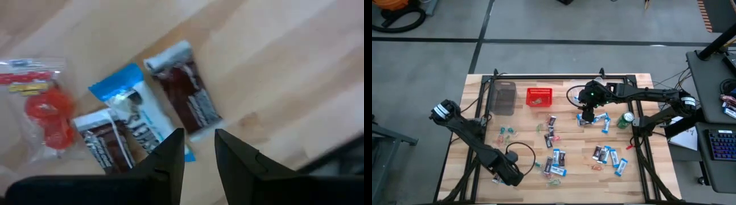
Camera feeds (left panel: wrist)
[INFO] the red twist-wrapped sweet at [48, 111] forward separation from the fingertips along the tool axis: 0.6 inches
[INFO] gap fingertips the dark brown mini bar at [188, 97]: 1.3 inches
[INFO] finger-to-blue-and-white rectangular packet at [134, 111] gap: 1.9 inches
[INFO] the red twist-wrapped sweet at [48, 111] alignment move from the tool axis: Left: 3.9 inches; up: 0.4 inches
